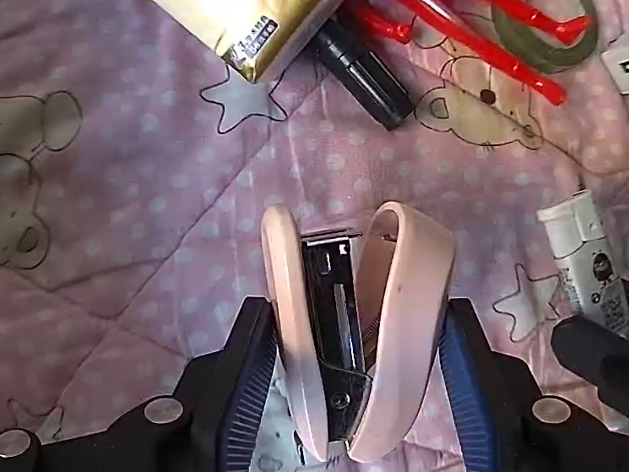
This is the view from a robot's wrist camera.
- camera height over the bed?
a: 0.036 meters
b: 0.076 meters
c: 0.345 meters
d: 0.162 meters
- d: 0.162 meters
